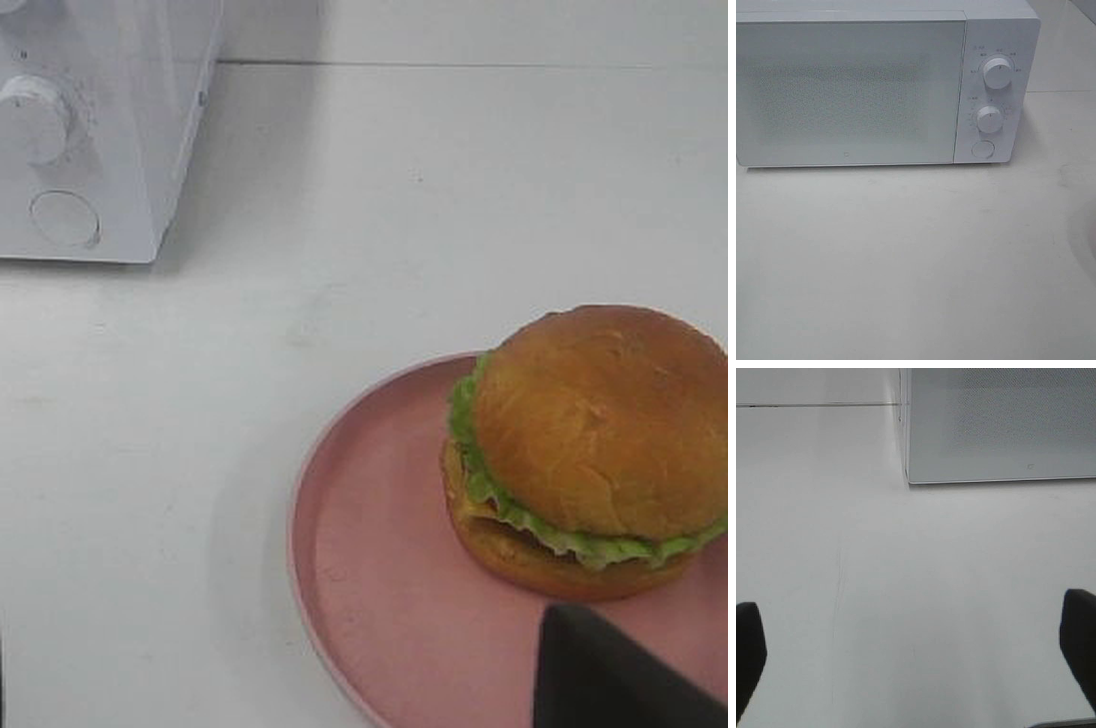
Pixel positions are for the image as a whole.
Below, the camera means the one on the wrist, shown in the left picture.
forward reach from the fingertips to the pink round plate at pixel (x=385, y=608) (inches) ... 9.4
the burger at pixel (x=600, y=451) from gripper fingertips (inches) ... 9.5
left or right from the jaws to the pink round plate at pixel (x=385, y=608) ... right
